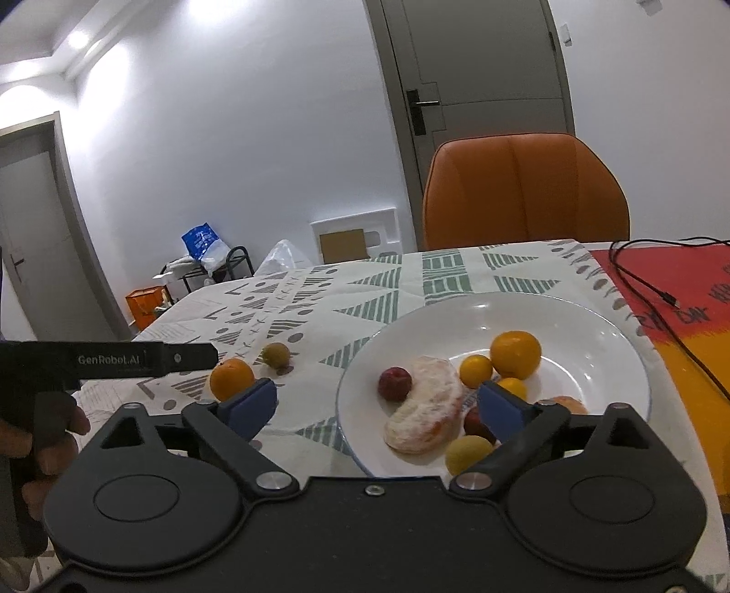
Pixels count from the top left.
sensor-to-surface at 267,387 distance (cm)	11.7
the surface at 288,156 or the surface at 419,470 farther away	surface at 288,156
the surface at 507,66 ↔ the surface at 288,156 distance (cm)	120.7
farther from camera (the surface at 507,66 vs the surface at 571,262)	surface at 507,66
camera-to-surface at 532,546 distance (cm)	3.8
